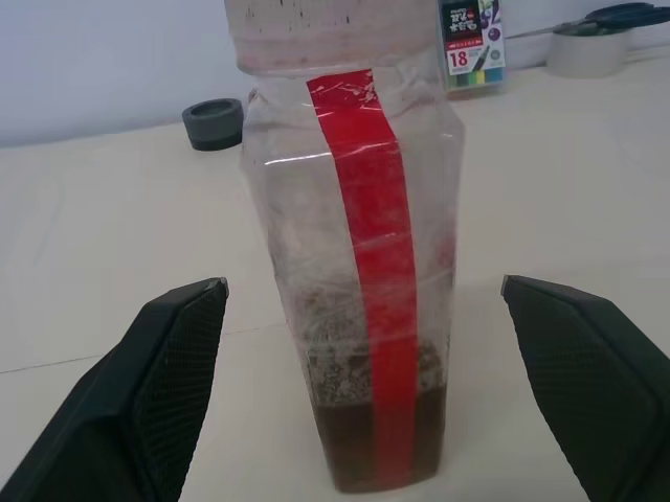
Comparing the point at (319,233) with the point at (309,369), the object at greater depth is the point at (309,369).
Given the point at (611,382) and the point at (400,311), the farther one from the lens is the point at (400,311).
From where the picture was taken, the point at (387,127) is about 8.5 cm away.
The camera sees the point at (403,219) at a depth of 9.0 cm.
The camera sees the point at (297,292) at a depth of 10.1 cm.
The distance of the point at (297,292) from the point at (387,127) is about 4.4 cm.
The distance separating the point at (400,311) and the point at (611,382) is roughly 4.9 cm.
